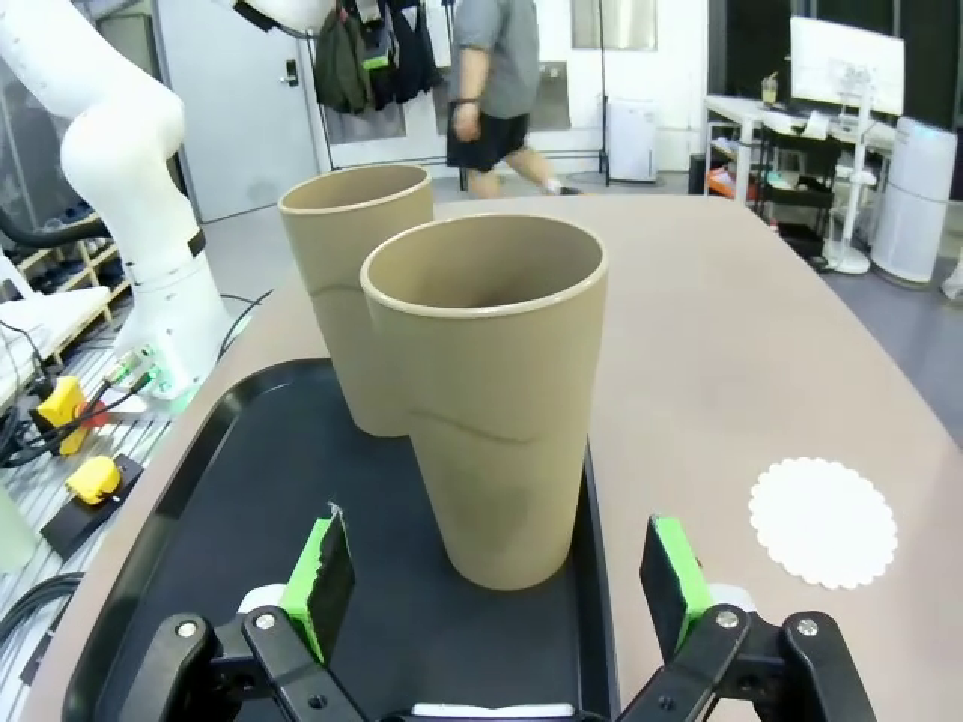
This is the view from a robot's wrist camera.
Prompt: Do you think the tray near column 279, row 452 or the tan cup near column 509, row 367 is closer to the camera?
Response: It looks like the tan cup is nearer.

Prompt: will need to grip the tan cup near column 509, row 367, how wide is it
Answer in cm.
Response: That'd be about 7.0 cm.

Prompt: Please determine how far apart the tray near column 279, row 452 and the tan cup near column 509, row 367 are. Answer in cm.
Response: Roughly 23.9 cm.

